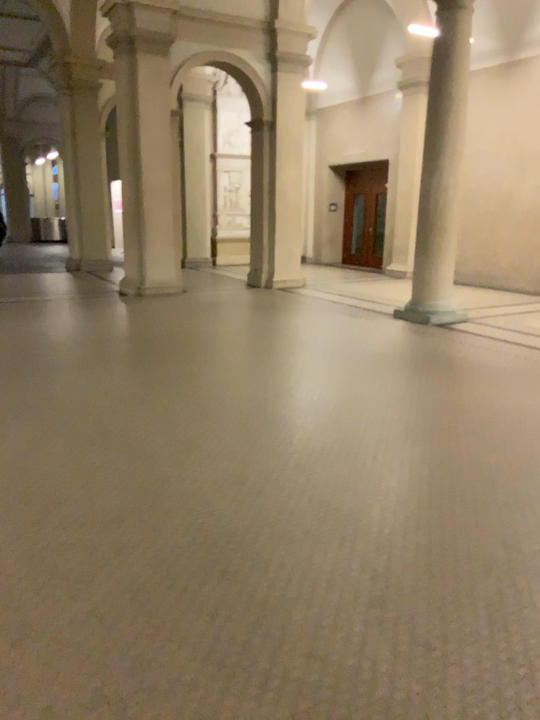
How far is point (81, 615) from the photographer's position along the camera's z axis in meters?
2.19

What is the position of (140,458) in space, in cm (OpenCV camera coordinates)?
(-78, 65, 360)

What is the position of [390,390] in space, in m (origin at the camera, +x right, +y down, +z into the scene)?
(1.03, 0.33, 4.96)

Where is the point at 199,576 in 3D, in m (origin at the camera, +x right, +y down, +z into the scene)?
(-0.29, 0.93, 2.45)

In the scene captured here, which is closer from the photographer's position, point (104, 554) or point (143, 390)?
point (104, 554)

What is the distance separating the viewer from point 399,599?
2336 mm

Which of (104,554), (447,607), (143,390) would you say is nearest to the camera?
(447,607)

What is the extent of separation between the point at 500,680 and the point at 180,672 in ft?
3.44

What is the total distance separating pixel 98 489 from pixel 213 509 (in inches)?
26.4

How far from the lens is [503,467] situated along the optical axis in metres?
3.55

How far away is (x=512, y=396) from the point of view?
16.0ft

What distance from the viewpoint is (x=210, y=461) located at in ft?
11.7

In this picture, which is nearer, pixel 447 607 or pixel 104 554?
pixel 447 607

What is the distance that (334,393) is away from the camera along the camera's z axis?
16.0 ft

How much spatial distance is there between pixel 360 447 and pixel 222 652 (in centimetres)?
197

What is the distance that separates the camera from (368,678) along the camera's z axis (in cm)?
193

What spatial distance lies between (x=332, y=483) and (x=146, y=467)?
1.09 metres

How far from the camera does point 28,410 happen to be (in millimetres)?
4406

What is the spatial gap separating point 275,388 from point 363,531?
2.27m

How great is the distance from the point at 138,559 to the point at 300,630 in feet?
2.66

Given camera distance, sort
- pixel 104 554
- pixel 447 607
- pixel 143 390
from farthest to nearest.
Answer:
pixel 143 390
pixel 104 554
pixel 447 607

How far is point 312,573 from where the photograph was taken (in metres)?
2.48
